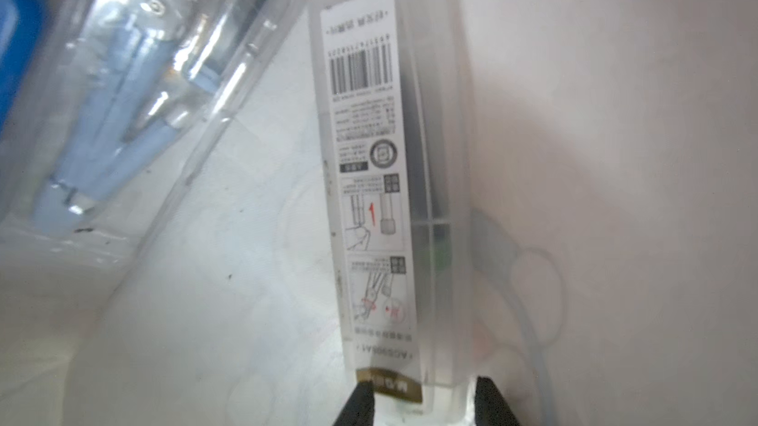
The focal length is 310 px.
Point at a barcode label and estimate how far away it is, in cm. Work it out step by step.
Position in the image: (361, 69)
Endpoints: (331, 76), (390, 62)
Size in pixels = √((390 - 331)² + (76 - 62)²) = 61 px
Real size ≈ 1.9 cm
Distance from the camera = focal length × real size / size in pixels = 310 × 1.9 / 61 = 9.7 cm
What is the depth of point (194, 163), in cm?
11.9
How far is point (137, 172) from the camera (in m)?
0.119
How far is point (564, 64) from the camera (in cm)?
8.7
